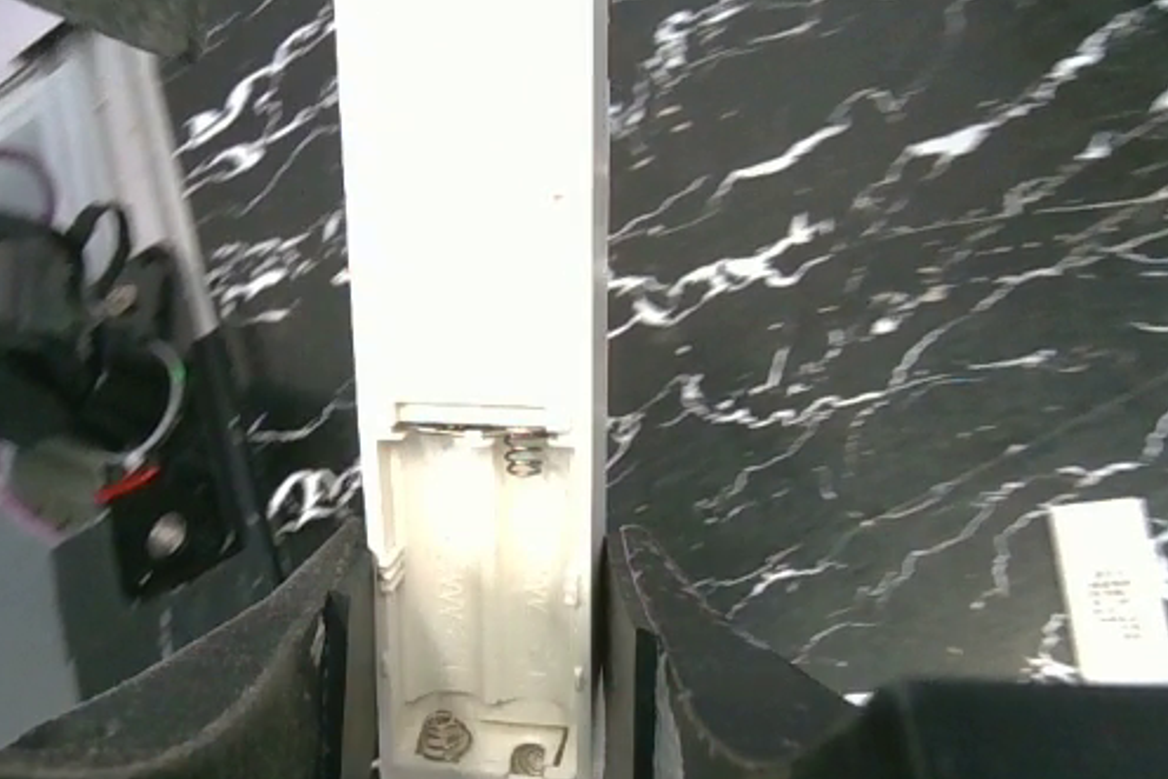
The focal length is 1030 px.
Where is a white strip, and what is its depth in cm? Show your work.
Location: (1110, 573)
Endpoints: (1065, 602), (1160, 586)
Size in pixels = sqrt((1160 - 1065)**2 + (602 - 586)**2) = 96 px
Actual size ~ 3.0 cm
Distance from the camera = focal length * actual size / size in pixels = 1030 * 3.0 / 96 = 32.2 cm
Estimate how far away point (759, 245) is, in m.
0.44
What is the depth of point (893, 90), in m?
0.44
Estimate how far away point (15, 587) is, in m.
0.54
